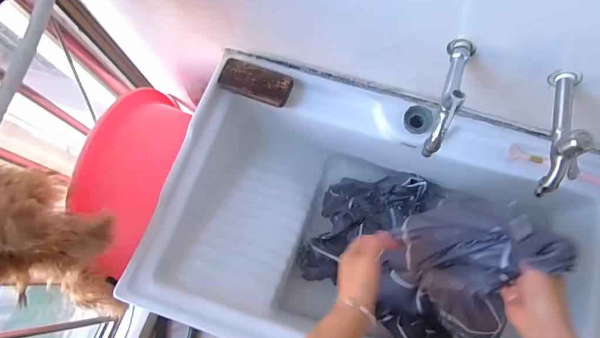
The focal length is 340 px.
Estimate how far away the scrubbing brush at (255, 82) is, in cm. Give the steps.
Edge pixels: (221, 71), (289, 94)
Real size across the line of sight ≈ 14.0 cm
Size in pixels = √((289 - 221)² + (94 - 71)²) = 72 px
Depth = focal length · real size / size in pixels = 340 · 14.0 / 72 = 66.1 cm
